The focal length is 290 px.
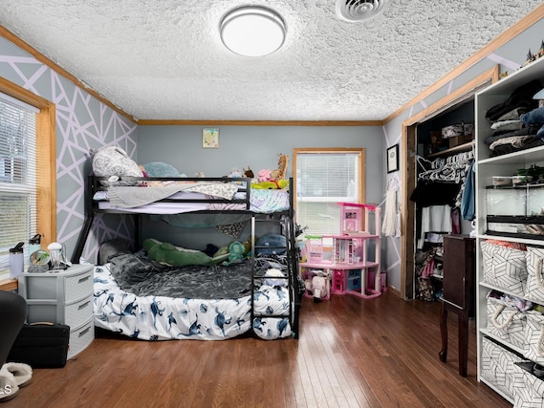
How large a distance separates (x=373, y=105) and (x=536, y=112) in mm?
2197

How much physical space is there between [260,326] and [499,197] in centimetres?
199

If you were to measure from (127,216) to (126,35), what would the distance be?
8.23 feet

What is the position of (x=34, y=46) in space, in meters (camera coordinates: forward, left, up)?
(2.20, 1.83, 1.22)

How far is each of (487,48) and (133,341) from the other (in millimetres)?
3711

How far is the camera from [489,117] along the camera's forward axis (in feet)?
6.09

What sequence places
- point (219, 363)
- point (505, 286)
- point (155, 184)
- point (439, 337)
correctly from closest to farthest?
point (505, 286) → point (219, 363) → point (439, 337) → point (155, 184)

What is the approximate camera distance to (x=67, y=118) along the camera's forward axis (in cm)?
267

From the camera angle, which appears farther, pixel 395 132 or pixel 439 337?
pixel 395 132

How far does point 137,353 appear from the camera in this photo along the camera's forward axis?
2246mm

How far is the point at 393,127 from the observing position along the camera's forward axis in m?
3.96

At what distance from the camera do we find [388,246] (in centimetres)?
409

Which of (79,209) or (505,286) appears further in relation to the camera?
(79,209)

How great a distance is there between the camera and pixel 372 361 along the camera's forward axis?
212cm

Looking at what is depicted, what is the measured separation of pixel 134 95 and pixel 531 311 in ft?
12.5

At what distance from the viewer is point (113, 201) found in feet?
9.18

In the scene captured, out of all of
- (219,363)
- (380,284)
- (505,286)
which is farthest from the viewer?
(380,284)

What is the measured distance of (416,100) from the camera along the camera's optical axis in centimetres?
332

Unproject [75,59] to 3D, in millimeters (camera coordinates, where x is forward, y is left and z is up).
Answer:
(2401, 1658, 1214)

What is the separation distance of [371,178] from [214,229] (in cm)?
242

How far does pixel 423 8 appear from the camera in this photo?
5.83 feet

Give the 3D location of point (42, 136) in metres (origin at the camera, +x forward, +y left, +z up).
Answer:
(2.42, 1.96, 0.58)

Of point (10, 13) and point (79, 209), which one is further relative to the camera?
point (79, 209)
